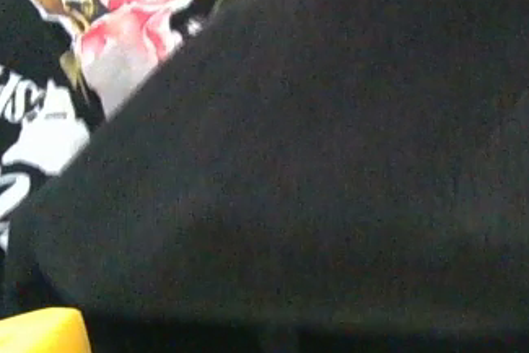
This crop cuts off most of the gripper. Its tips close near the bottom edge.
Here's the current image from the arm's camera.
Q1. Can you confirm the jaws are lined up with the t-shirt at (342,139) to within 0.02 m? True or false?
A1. False.

